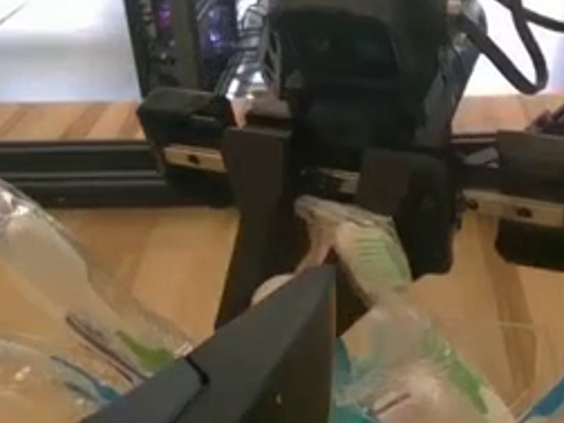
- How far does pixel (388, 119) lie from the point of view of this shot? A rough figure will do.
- 270 mm.
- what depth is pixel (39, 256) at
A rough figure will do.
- 227 mm.
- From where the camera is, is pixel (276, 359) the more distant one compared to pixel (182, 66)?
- No.
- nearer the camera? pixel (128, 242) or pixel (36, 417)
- Pixel (36, 417).
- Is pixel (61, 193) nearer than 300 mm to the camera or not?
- No.
